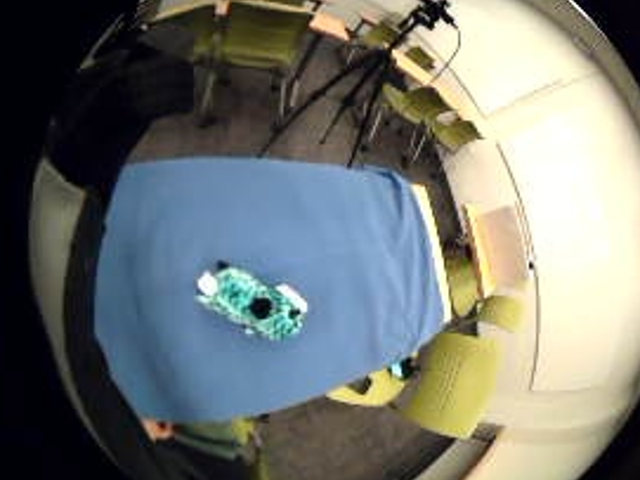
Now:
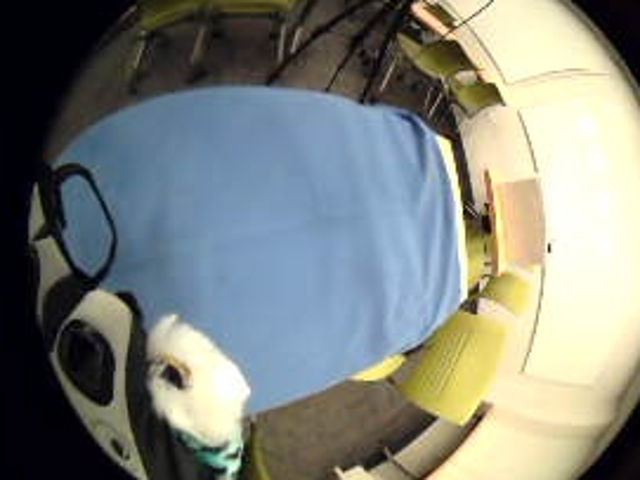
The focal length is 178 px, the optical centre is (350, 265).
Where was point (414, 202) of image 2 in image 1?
[394, 242]
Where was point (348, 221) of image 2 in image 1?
[344, 260]
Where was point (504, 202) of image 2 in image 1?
[484, 231]
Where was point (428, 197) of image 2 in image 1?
[407, 239]
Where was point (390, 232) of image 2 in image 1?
[376, 267]
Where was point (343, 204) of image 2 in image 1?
[340, 249]
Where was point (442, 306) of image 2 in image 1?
[426, 322]
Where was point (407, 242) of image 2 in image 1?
[390, 274]
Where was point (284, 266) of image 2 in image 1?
[300, 292]
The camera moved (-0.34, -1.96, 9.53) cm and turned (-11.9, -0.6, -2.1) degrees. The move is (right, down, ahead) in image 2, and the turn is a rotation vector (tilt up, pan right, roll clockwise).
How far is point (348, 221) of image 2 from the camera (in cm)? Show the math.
Same point in image 1: (344, 260)
Lens distortion: small
With the camera's turn undone = (344, 260) rotated by (11.9, 0.6, 2.1) degrees = (347, 222)
Parallax in x = 347 - 348 = -1 px, too small to triangulate
Estimated depth ~ 24.5 cm
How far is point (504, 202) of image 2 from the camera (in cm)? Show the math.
Same point in image 1: (484, 231)
Lens distortion: too large to triangulate
Estimated depth ~ 67.2 cm
